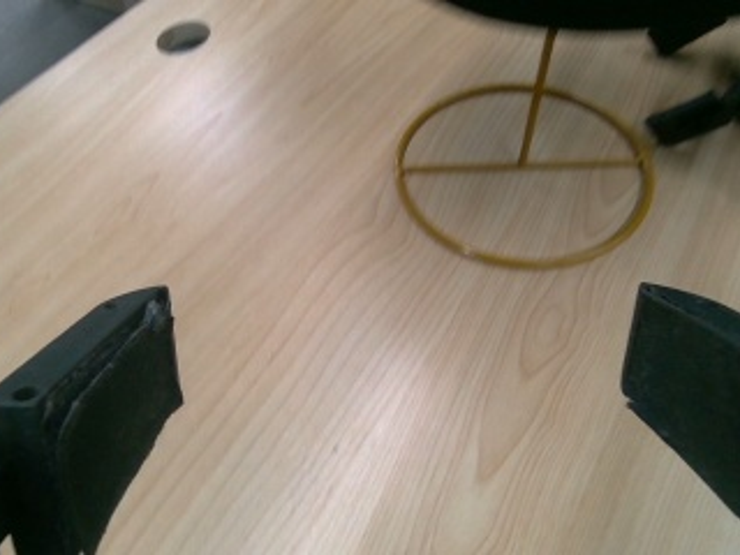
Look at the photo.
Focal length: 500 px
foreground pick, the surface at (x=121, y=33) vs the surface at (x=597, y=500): the surface at (x=597, y=500)
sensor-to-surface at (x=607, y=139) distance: 338 mm
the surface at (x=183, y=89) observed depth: 402 mm
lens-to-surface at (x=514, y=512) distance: 224 mm
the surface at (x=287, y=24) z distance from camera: 437 mm
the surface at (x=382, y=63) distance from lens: 399 mm
